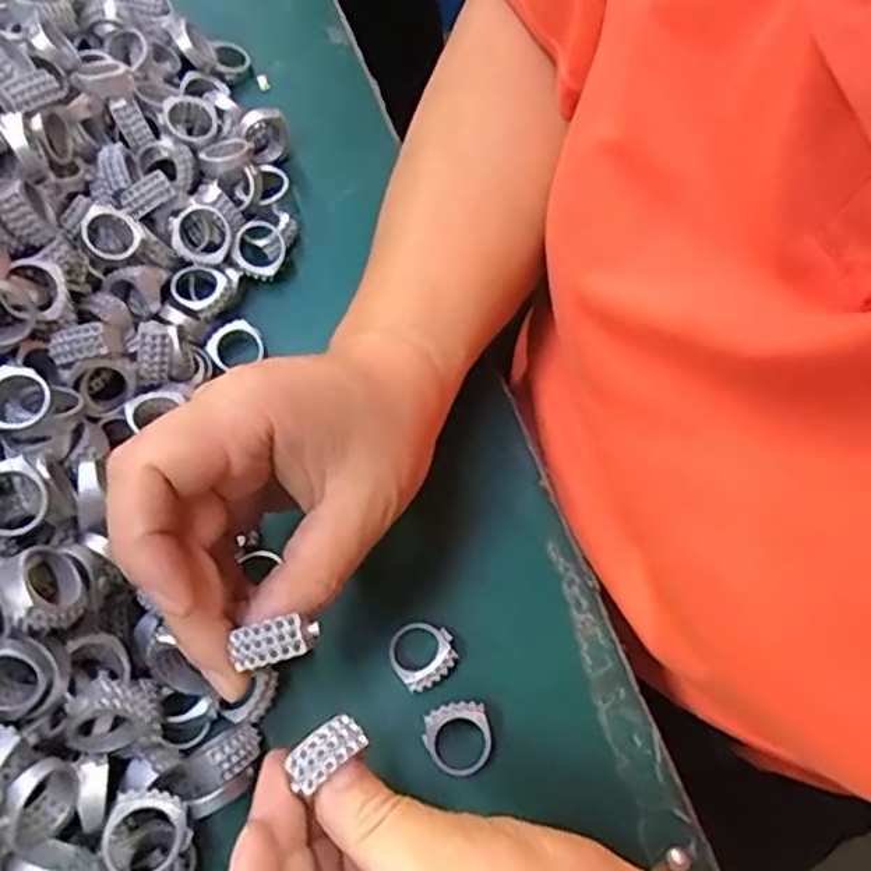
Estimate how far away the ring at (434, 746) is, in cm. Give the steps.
Edges: (461, 701), (461, 778)
Real span ~ 2.6 cm
Span in the image = 778 - 701 = 77 px
Focal length ~ 790 px
Distance = focal length * real span / span in the image = 790 * 2.6 / 77 = 26.7 cm
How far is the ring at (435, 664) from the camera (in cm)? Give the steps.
Edges: (420, 621), (420, 693)
Real span ~ 2.6 cm
Span in the image = 693 - 621 = 72 px
Distance = focal length * real span / span in the image = 790 * 2.6 / 72 = 28.5 cm
